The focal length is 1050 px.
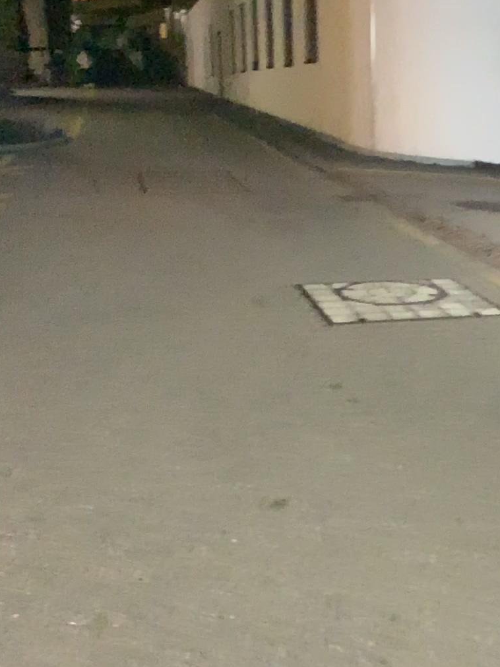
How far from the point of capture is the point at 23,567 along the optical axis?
10.2ft

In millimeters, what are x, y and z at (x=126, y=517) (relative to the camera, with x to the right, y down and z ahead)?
(-393, 594, 3426)

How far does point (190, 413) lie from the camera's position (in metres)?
4.35

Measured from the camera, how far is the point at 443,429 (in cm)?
414

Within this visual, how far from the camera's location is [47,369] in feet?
15.9

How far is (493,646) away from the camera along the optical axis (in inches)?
104

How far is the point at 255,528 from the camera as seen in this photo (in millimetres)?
3345

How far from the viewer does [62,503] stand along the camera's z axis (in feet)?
11.6

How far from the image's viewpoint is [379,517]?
340 centimetres

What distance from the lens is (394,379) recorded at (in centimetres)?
471
